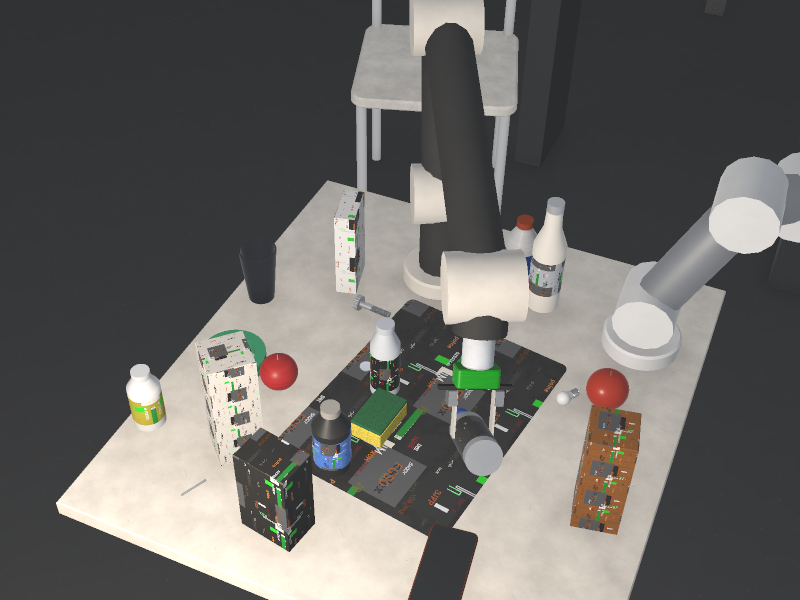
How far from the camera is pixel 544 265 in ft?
6.102

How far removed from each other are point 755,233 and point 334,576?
802 millimetres

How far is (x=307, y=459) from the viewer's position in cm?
147.1

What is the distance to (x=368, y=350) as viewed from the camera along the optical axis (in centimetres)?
185.5

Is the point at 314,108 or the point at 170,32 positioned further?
the point at 170,32

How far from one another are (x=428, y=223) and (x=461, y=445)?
0.481 meters

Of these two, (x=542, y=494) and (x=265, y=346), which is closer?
(x=542, y=494)

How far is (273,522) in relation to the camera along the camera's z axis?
151.8 centimetres

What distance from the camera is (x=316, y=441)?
1.604m

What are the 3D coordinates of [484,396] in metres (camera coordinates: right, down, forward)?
(0.142, 0.163, 1.779)

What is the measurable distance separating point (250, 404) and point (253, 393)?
0.075 feet

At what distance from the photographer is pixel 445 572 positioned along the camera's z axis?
1.514 metres

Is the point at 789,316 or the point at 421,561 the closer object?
the point at 421,561

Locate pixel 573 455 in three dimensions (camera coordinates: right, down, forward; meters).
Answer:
(0.277, 0.249, 1.688)

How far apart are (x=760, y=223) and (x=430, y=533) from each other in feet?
2.202

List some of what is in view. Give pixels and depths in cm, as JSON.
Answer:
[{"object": "bottle", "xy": [548, 260], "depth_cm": 185.0}]

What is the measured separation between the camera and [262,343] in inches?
72.05

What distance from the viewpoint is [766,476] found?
243.9 centimetres
